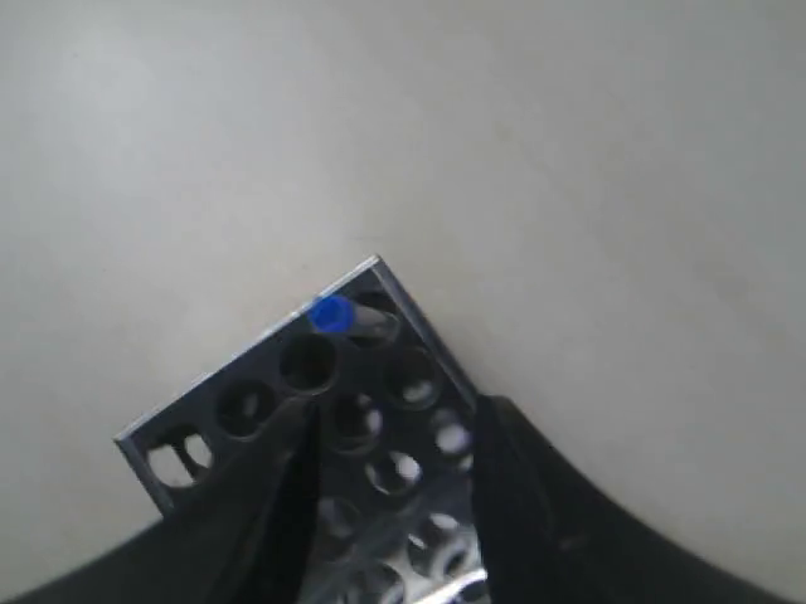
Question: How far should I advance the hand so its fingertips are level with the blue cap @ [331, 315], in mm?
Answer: 67 millimeters or so.

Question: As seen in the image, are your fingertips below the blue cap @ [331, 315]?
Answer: Yes.

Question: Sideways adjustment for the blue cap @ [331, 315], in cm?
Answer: It comes to 1.9 centimeters left.

